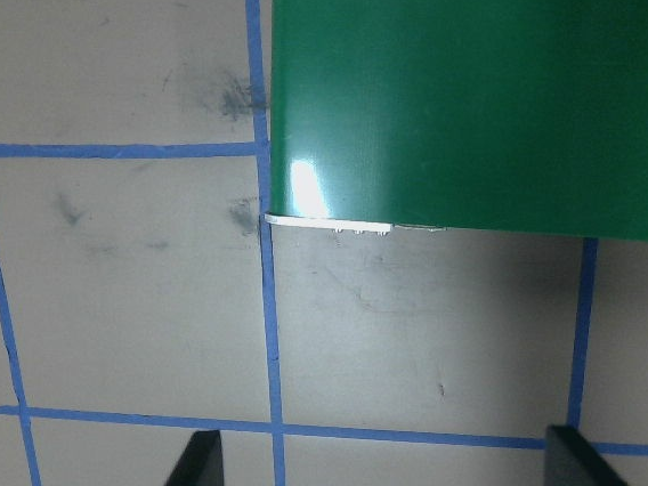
1. Of point column 314, row 196 and point column 398, row 235, which is a longer way from the camera?
Point column 398, row 235
2. If I'm looking through this camera, how far away is point column 327, row 440?
~45.1 cm
3. Please compute the straight-line distance between point column 398, row 235 and point column 314, row 196.
~9.5 cm
4. Estimate the distance from the camera to point column 204, row 391.
~45.9 cm
5. Does point column 550, row 362 lie beyond 70 cm of the camera?
No
6. Give me the range from the camera to point column 124, row 412.
~47.8 cm
